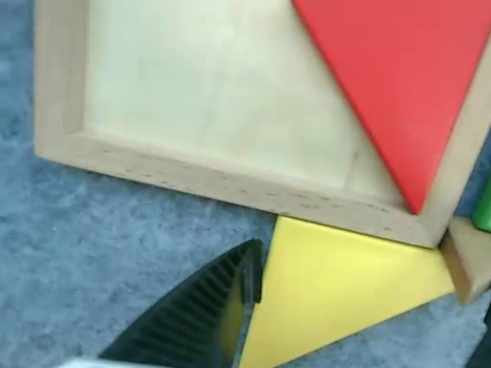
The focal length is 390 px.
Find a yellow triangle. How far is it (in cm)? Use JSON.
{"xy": [336, 290], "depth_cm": 12.1}
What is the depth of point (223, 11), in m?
0.101
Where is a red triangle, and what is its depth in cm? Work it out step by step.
Position in the image: (406, 59)
Opposite edges: (308, 32), (465, 93)
Apparent size = √((465 - 308)² + (93 - 32)²) = 168 px
Real size ≈ 4.2 cm
Distance from the camera = focal length × real size / apparent size = 390 × 4.2 / 168 = 9.8 cm
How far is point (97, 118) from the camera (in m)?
0.111
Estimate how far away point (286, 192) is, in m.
0.111
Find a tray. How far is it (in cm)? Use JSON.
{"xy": [215, 187], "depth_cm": 11.1}
